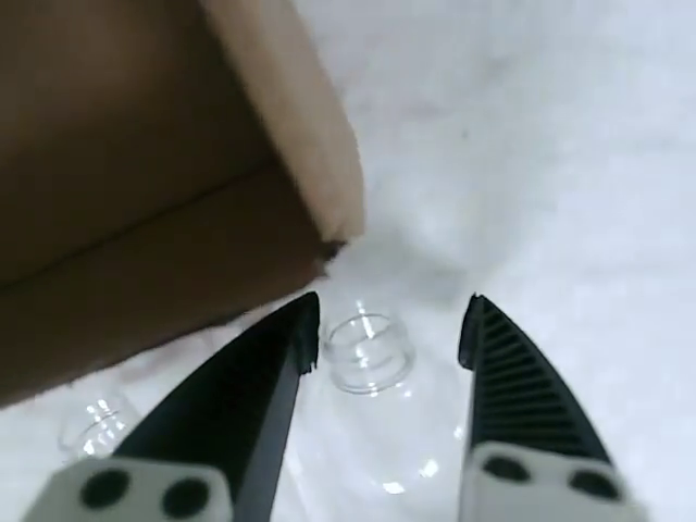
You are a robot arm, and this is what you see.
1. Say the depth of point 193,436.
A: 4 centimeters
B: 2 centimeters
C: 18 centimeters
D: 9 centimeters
D: 9 centimeters
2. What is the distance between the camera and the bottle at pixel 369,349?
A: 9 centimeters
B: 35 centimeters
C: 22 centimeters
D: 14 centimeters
D: 14 centimeters
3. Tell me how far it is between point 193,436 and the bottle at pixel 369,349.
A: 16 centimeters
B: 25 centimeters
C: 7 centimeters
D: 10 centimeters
C: 7 centimeters
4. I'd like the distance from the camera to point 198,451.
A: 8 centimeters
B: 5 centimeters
A: 8 centimeters
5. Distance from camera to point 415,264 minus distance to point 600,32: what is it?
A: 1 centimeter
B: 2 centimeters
B: 2 centimeters
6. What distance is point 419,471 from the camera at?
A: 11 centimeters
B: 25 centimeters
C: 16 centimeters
C: 16 centimeters
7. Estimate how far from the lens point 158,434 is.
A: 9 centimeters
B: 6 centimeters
A: 9 centimeters
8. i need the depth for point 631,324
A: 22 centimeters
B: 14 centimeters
B: 14 centimeters
